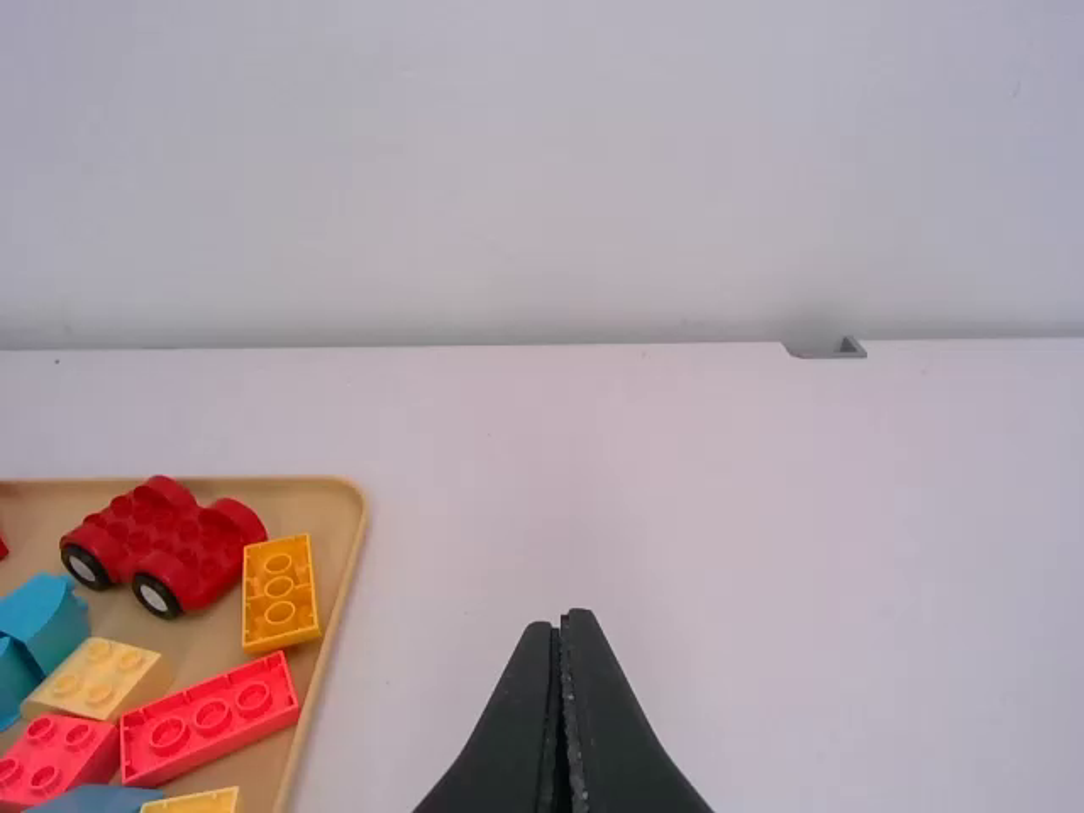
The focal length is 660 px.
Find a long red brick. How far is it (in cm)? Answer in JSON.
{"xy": [210, 718], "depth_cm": 26.7}
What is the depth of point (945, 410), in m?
0.49
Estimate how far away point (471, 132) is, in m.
0.50
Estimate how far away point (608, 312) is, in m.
0.59
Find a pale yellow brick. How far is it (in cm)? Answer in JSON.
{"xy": [97, 676], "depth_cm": 27.4}
